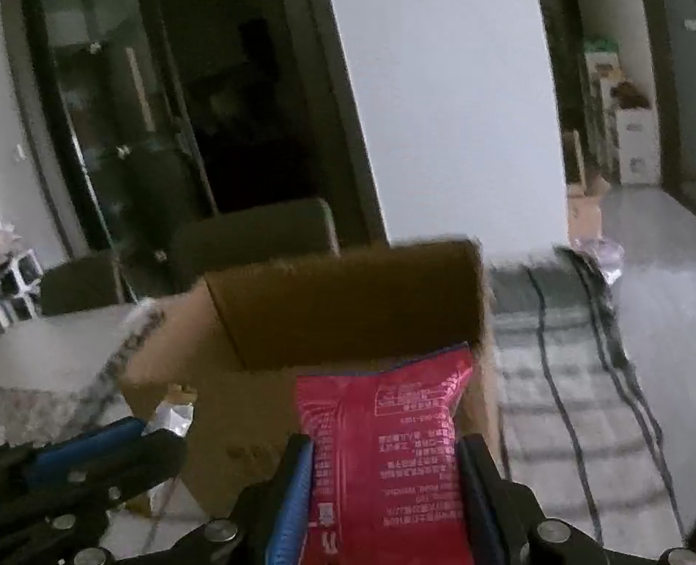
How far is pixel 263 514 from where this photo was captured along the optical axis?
7.9 centimetres

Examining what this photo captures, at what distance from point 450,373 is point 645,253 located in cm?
233.2

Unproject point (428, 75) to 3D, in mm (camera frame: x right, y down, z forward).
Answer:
(222, -609, 1210)

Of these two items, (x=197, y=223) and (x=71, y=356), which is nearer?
(x=71, y=356)

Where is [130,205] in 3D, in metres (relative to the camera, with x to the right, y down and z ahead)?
(-0.979, -0.361, 1.846)

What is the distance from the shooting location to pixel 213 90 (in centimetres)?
155.6

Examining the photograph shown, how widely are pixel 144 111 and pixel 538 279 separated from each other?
167.7cm

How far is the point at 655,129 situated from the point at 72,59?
11.811 feet

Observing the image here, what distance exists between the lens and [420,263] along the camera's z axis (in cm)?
32.7

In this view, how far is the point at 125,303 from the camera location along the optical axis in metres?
0.918

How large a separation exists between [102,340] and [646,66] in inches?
140.47

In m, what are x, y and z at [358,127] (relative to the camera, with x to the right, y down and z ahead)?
(0.027, -0.476, 1.333)

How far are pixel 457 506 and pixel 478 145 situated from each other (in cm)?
131.4

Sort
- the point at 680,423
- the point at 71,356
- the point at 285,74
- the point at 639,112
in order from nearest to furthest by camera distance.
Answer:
the point at 71,356
the point at 680,423
the point at 285,74
the point at 639,112

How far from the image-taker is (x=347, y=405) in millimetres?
125

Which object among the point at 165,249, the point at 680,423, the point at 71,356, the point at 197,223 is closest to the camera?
the point at 71,356

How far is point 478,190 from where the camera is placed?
1.332m

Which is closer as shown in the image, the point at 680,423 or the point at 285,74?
the point at 680,423

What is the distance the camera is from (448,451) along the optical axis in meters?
0.106

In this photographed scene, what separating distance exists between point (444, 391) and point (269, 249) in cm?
69.6

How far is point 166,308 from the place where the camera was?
765 mm

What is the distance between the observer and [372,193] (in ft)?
4.672

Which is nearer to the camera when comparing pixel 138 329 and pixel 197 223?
pixel 138 329
